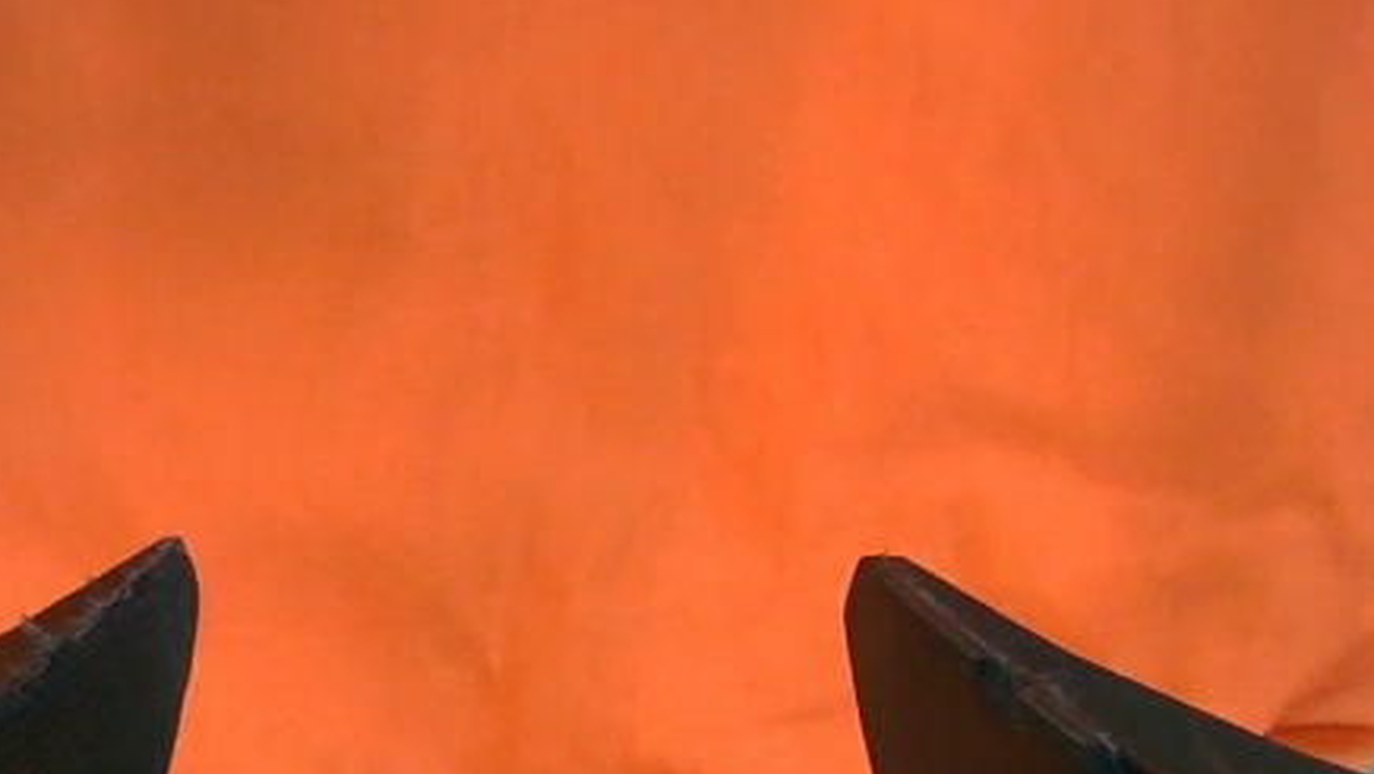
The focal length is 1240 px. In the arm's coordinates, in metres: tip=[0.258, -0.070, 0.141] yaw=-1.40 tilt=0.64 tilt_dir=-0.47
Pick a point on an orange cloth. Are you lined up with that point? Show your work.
Orange cloth: pixel (551, 150)
Where the gripper would land if lowered straight down: (282, 292)
Gap right in the picture ≈ 0.061 m
Gap up in the picture ≈ 0.025 m
Picture right, in the arm's axes = (cos(yaw), sin(yaw)) = (cos(-1.40), sin(-1.40)) = (0.170, -0.985)
Picture up, in the arm's axes = (-sin(yaw), cos(yaw)) = (0.985, 0.170)
Move = gap right × picture right + gap up × picture up = 0.061 × (0.170, -0.985) + 0.025 × (0.985, 0.170) = (0.035, -0.056) m
Goal = tip + move = (0.258, -0.070) + (0.035, -0.056) = (0.293, -0.126) m
Distance to move = √(0.035² + (-0.056)²) = 0.066 m
Lined up (within 0.02 m)? 0.066 ≥ 0.02, so no
